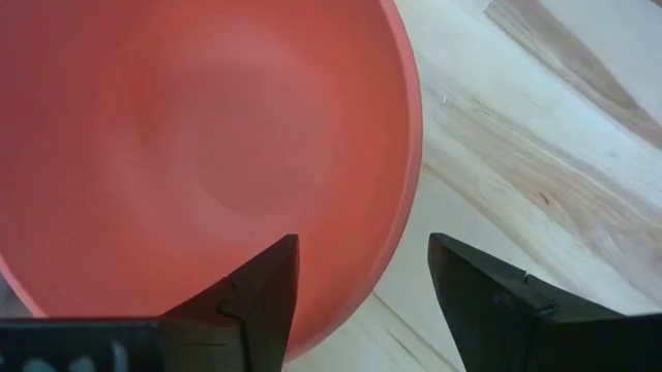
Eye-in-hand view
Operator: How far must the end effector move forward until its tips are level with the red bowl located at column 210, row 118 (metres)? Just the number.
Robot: 0.061
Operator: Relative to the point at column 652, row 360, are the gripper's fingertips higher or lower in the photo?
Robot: higher
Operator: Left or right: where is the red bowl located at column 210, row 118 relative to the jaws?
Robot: left
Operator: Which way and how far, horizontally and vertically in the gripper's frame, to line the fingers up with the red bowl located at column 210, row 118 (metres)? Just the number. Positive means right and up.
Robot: (-0.067, 0.031)
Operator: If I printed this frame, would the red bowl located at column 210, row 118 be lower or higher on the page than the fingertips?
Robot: higher
